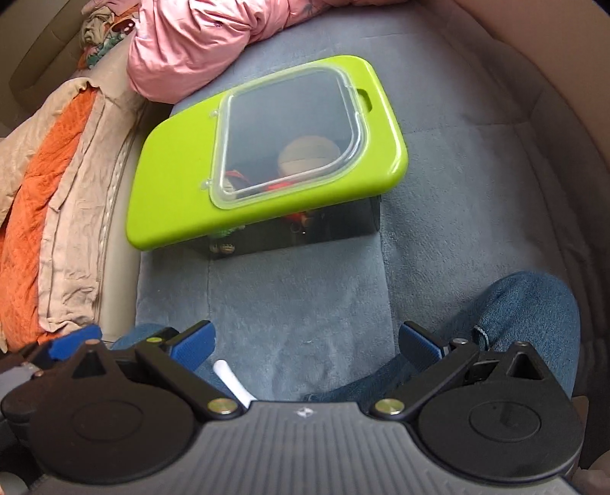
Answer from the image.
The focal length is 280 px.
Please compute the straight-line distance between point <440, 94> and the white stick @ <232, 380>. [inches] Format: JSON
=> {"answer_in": 23.0}
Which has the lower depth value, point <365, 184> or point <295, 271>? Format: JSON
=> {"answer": "point <365, 184>"}
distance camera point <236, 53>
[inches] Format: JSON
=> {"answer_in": 23.2}
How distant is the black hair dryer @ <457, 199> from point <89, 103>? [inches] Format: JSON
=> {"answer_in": null}
